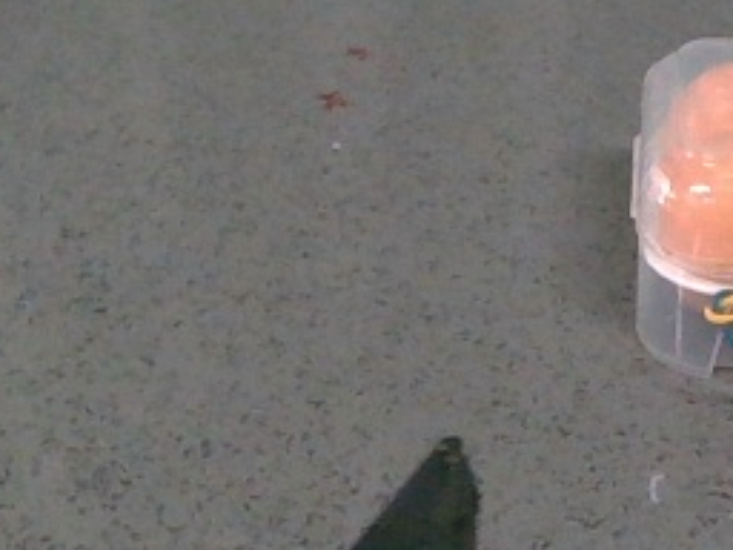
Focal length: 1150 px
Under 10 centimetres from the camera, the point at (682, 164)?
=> Nope
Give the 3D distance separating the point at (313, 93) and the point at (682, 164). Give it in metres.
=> 0.210
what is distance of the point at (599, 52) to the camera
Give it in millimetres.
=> 504
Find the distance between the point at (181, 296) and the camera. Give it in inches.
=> 14.3
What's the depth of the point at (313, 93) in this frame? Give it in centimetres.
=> 47.9
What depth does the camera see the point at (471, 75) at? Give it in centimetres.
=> 48.8
